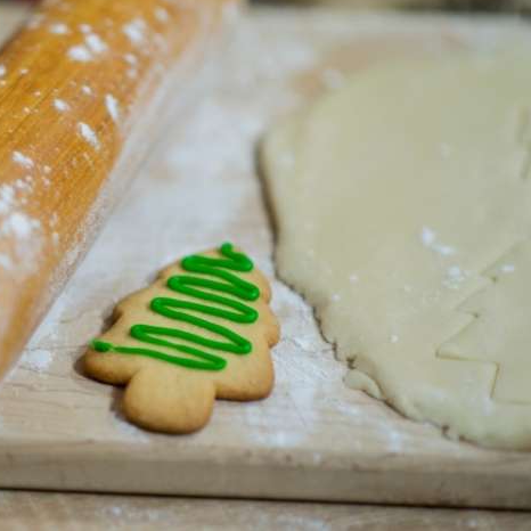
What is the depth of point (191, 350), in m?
0.528
